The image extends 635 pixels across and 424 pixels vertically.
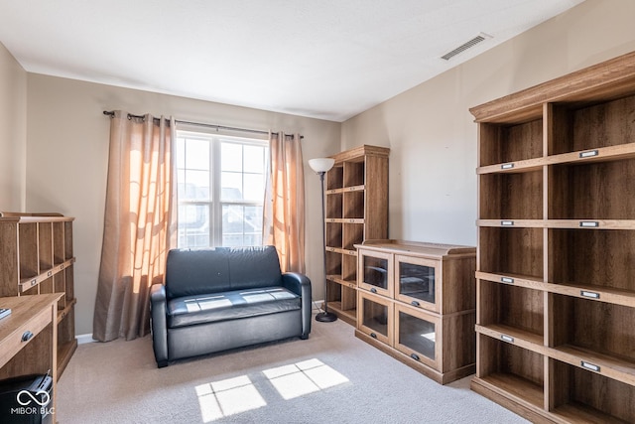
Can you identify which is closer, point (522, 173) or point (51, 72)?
point (522, 173)

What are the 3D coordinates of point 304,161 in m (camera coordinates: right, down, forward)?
(-0.18, -0.68, 4.33)

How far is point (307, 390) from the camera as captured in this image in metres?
2.32

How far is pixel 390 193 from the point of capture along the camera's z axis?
3.74 meters

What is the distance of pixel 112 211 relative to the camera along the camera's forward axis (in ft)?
10.7

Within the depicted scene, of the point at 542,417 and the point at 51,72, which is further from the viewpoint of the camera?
the point at 51,72

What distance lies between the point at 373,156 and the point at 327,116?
3.73ft

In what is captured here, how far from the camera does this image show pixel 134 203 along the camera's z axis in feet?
11.0

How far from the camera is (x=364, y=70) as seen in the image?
307cm

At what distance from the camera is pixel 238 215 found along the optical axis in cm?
402

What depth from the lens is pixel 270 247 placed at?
151 inches

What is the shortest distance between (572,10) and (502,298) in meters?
2.01

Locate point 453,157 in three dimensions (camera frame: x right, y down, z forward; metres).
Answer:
(1.24, -0.50, 2.95)

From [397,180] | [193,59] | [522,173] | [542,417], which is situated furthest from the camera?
[397,180]

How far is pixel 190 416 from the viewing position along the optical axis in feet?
6.64

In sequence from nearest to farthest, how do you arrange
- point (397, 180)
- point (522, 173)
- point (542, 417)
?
1. point (542, 417)
2. point (522, 173)
3. point (397, 180)

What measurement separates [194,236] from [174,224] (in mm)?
331

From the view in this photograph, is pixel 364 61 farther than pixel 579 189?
Yes

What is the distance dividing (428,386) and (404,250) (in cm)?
103

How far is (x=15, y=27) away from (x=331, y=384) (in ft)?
11.4

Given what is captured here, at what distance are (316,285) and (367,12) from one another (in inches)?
129

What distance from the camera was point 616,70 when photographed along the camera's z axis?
5.23 feet

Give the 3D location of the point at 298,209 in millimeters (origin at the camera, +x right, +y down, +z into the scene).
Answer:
(-249, -38, 4164)
